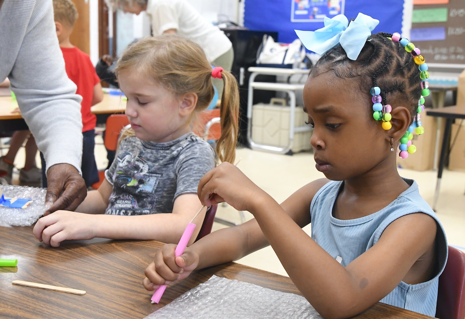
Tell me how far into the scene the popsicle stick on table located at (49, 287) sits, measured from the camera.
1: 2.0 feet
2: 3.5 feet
2
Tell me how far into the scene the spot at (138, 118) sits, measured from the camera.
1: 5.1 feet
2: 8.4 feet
1
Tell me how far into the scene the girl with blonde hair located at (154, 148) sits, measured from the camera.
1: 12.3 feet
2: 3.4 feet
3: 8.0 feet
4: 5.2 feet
4
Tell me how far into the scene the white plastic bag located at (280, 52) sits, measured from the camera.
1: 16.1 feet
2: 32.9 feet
1
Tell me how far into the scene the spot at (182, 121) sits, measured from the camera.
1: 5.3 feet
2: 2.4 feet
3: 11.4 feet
1
